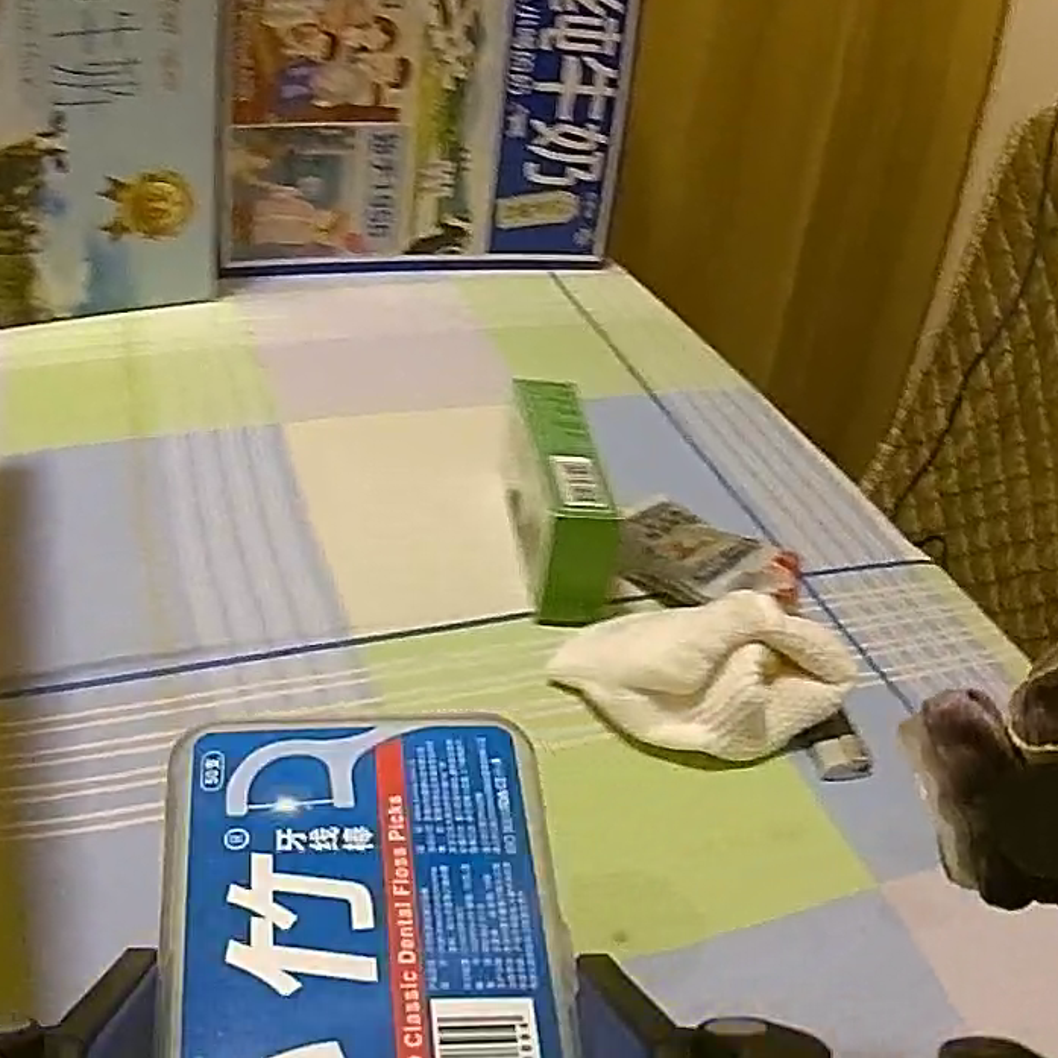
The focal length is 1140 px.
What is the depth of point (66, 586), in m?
0.479
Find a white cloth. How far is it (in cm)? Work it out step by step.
Pixel: (724, 679)
Endpoints: (690, 607), (717, 758)
Apparent size = sqrt((717 - 690)**2 + (758 - 607)**2) = 153 px
Real size ~ 5.8 cm
Depth = focal length * real size / apparent size = 1140 * 5.8 / 153 = 43.2 cm
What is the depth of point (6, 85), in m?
0.546
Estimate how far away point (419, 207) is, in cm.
71.4
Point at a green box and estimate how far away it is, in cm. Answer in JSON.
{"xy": [565, 515], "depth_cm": 44.3}
